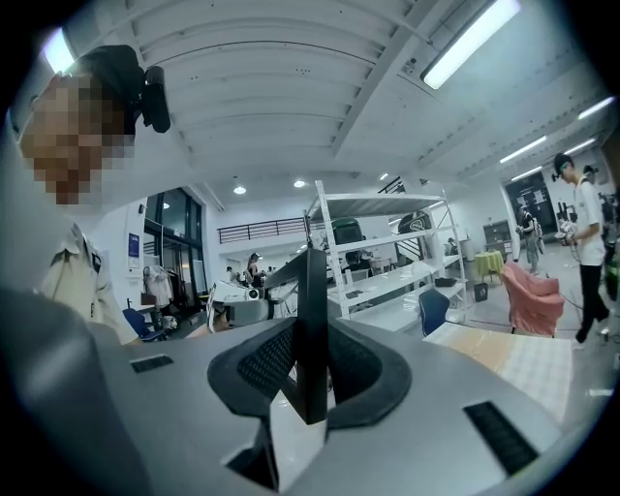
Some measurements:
Pixel [294, 113]: more than 2.4 ft from the lens or not? yes
need distance pixel [237, 230] to pixel [294, 113] 22.5 ft
Pixel [237, 230] and pixel [364, 166]: which is further from the camera? pixel [237, 230]
